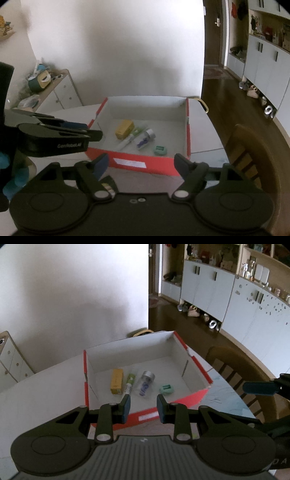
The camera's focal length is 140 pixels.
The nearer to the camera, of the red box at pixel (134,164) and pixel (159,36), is the red box at pixel (134,164).
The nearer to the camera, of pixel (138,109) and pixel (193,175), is pixel (193,175).
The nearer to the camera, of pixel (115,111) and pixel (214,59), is pixel (115,111).
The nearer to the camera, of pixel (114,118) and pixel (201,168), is pixel (201,168).
